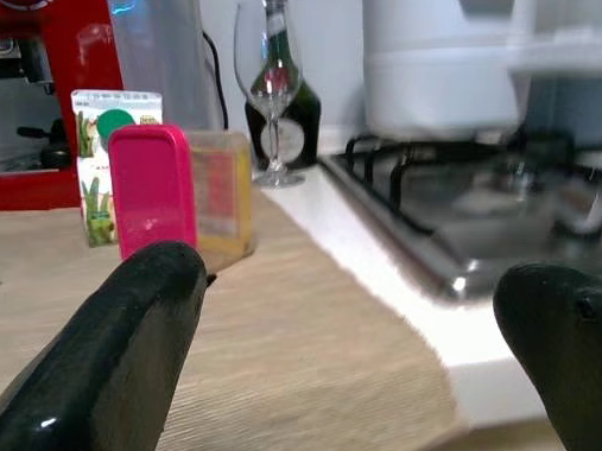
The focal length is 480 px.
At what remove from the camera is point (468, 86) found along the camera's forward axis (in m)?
0.489

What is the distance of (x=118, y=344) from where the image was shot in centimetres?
6.4

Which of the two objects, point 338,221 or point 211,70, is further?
point 211,70

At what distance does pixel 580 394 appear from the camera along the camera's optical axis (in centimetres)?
7.5

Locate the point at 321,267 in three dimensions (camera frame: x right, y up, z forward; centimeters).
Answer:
(1.3, -2.7, 30.0)

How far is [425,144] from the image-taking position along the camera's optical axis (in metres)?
0.537

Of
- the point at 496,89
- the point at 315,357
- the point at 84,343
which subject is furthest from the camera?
the point at 496,89

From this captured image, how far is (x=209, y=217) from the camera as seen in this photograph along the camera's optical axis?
29.0cm

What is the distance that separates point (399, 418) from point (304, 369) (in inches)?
1.75

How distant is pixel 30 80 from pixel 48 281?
0.337 m

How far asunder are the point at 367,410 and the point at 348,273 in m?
0.108

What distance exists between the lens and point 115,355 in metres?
0.062

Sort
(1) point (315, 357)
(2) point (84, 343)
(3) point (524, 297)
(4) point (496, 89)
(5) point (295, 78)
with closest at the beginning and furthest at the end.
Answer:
(2) point (84, 343) → (3) point (524, 297) → (1) point (315, 357) → (4) point (496, 89) → (5) point (295, 78)

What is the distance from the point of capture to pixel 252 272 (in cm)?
30.0

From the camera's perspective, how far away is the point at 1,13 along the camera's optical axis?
455 millimetres

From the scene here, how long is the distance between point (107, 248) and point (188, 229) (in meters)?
0.122

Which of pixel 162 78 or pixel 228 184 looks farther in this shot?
pixel 162 78

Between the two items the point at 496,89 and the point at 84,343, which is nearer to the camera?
the point at 84,343

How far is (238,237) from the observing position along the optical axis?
0.319 m

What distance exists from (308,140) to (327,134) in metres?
0.087

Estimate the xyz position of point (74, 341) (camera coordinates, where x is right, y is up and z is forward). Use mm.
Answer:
(-30, -15, 63)

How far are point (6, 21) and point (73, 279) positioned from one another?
0.305 m

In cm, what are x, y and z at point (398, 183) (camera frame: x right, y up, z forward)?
(8.4, 3.6, 41.1)
